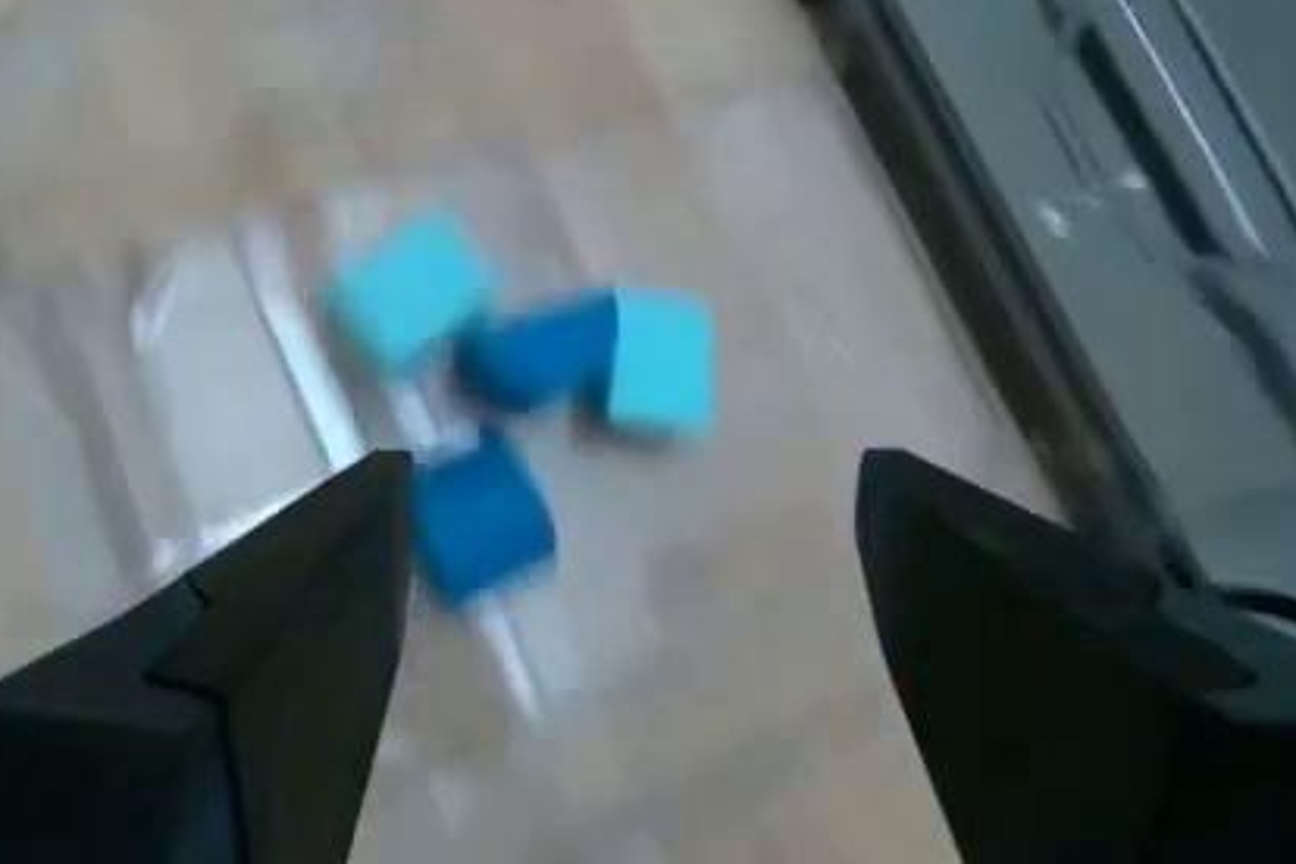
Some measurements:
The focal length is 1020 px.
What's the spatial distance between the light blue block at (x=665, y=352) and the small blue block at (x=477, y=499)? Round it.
Somewhere around 6cm.

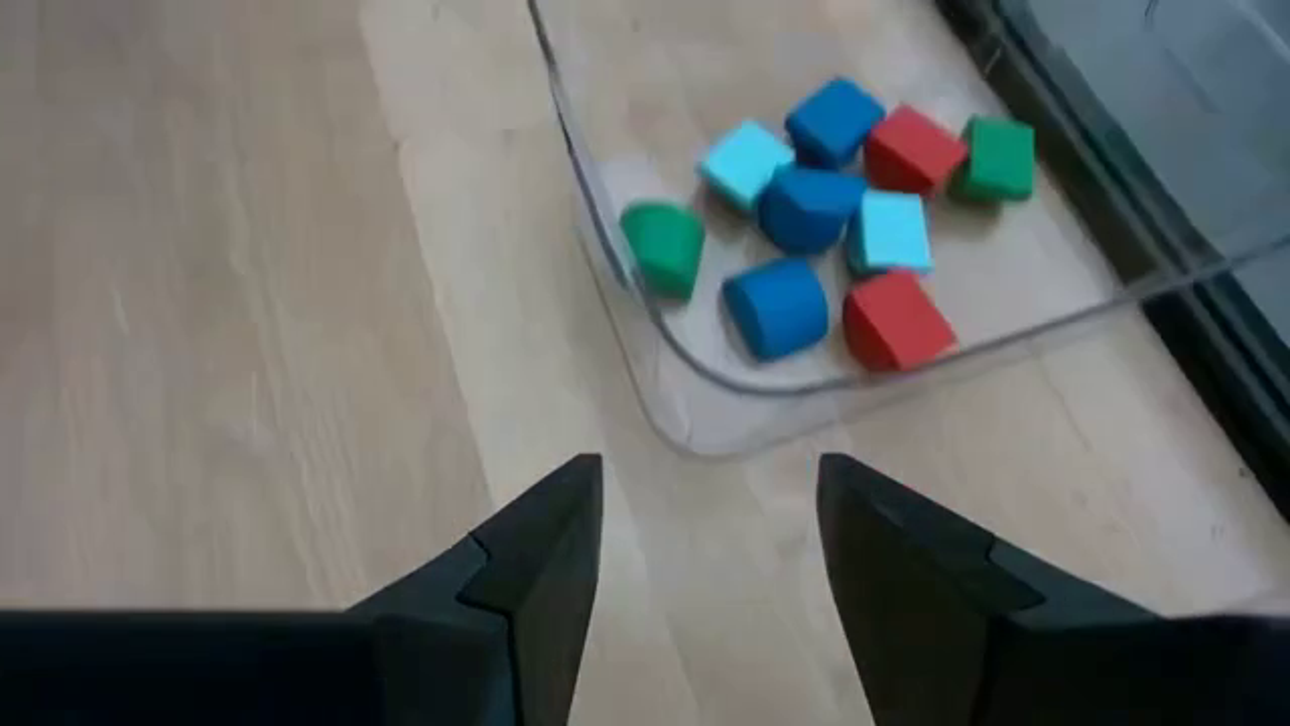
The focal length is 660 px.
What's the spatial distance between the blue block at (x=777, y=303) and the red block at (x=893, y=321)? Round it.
Somewhere around 5cm.

